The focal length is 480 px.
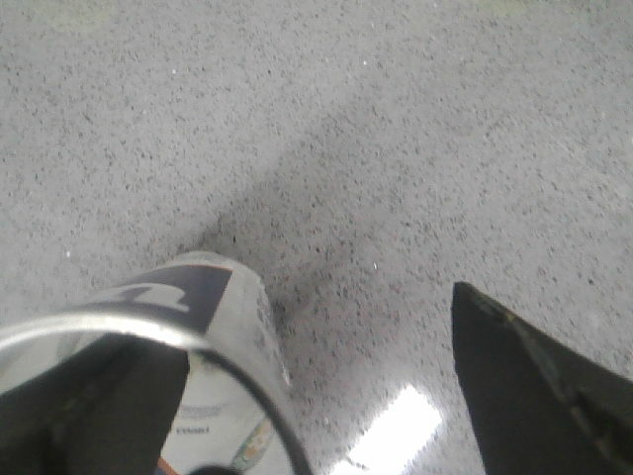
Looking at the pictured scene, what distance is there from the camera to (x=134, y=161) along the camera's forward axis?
1.038ft

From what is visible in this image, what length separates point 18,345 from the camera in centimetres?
11.7

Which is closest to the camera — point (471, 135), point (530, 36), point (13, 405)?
point (13, 405)

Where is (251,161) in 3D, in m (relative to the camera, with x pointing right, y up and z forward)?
(-0.043, 0.035, 0.319)

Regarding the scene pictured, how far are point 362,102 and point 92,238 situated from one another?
0.643 feet

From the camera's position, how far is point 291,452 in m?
0.139

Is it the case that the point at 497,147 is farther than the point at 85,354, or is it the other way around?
the point at 497,147

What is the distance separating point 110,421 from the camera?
80 mm

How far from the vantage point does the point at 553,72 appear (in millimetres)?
346

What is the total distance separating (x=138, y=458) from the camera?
0.093 metres

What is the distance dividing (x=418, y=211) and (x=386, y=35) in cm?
13.3

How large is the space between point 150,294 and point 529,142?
0.291 meters

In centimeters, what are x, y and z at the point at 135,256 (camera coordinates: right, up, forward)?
(-11.2, -2.5, 29.8)

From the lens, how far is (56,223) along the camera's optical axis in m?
0.303

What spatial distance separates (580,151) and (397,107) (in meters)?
0.126

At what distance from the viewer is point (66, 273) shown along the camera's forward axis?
294mm

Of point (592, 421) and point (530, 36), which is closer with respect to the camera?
point (592, 421)

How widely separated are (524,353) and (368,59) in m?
0.292

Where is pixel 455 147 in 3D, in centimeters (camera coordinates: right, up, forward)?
(9.3, 4.5, 32.7)

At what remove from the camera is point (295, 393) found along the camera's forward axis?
27.9 cm

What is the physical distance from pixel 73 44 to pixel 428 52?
0.817ft

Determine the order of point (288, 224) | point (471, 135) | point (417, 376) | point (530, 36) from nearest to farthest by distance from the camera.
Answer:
point (417, 376) < point (288, 224) < point (471, 135) < point (530, 36)

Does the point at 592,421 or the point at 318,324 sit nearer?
the point at 592,421
